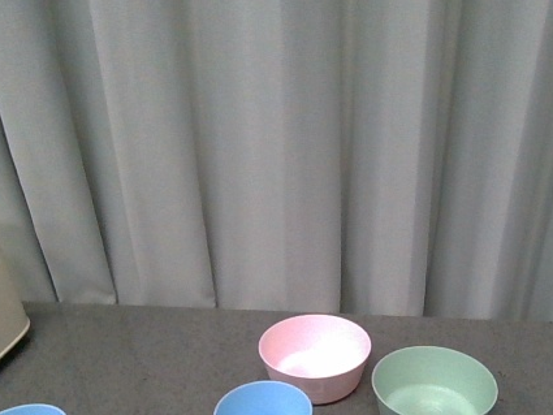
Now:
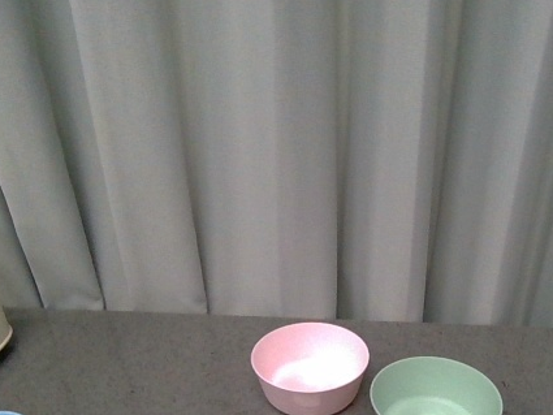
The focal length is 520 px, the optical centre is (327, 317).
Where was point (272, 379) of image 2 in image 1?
[279, 367]
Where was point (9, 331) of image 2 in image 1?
[27, 322]
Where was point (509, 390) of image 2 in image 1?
[505, 380]
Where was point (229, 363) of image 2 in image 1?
[237, 353]
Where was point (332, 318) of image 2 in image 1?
[336, 311]
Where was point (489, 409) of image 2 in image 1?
[485, 395]
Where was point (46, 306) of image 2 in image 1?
[61, 300]
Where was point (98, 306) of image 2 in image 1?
[111, 300]
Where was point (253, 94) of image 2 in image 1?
[261, 96]
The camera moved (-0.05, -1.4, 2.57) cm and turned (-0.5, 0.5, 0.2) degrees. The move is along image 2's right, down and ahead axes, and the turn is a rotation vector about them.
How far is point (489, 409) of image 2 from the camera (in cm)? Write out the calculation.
In image 1: (485, 395)
Lens distortion: small
With the camera's turn undone = (485, 395) rotated by (0.5, -0.5, -0.2) degrees = (480, 390)
Parallax in y = 390 - 409 = -19 px
Pixels from centre = 390 - 317 = 73 px
Depth = (focal length * move down - pixels from centre * move ahead) / parallax = (520 * (-1.4) - 73 * 2.57) / (-19) = (-728 - 187.61) / (-19) = -915.61 / (-19) = 48.2 cm
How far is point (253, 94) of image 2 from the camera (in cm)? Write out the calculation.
In image 1: (261, 96)
Lens distortion: small
With the camera's turn undone = (261, 96) rotated by (0.5, -0.5, -0.2) degrees = (255, 91)
Parallax in y = 91 - 94 = -3 px, too small to triangulate
Depth by eye: about 53.3 cm
